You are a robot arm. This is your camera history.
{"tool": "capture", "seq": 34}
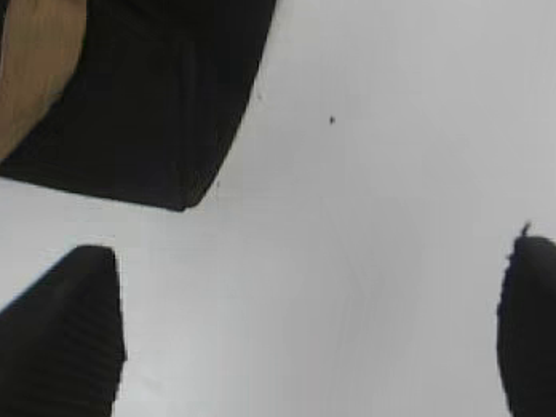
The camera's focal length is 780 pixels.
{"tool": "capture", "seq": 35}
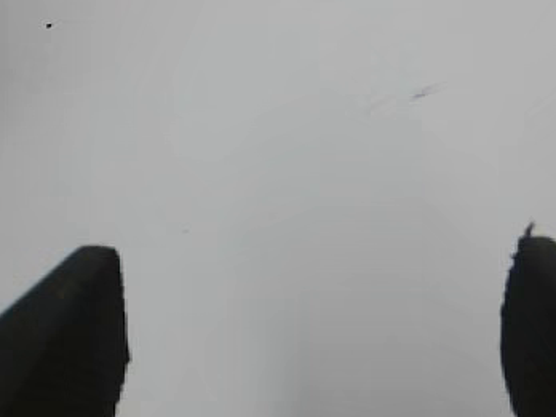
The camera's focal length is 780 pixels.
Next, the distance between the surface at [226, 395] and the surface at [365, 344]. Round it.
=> About 6 centimeters
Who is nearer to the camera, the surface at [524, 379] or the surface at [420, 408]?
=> The surface at [524, 379]
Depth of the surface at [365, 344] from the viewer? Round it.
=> About 33 centimeters
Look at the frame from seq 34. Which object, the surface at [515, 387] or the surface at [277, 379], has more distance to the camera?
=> The surface at [277, 379]
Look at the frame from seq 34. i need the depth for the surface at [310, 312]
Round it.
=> About 42 centimeters
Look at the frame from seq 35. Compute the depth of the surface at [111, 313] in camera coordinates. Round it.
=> About 12 centimeters
